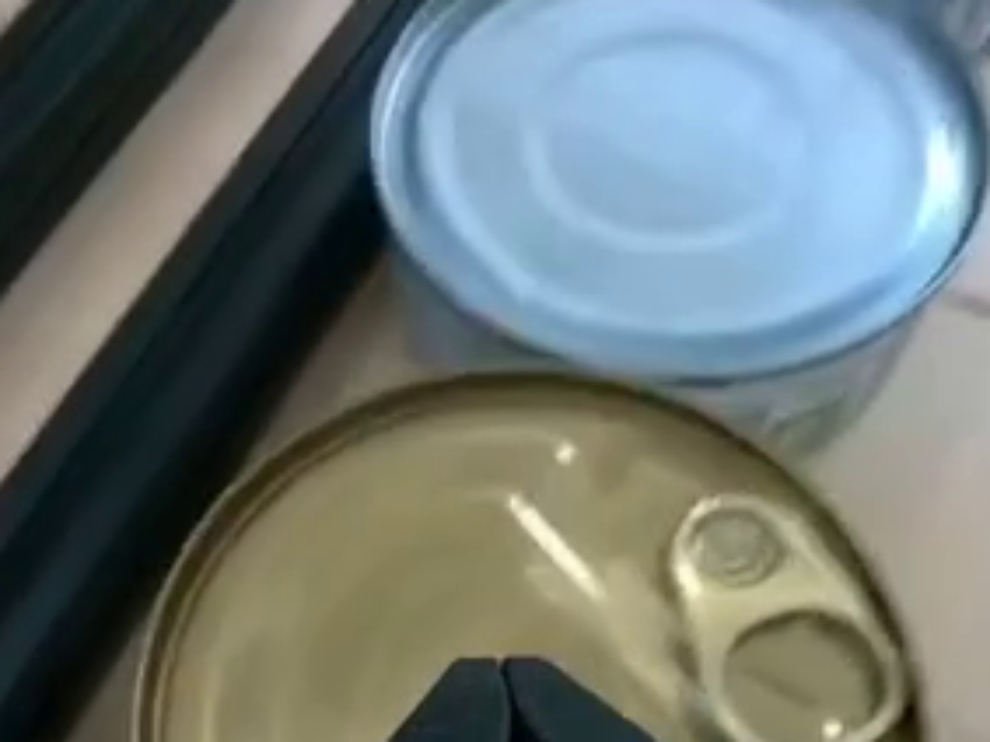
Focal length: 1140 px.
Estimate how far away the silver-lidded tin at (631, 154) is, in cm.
16.2
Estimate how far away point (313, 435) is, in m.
0.15
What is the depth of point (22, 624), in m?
0.15
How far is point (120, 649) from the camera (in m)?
0.16
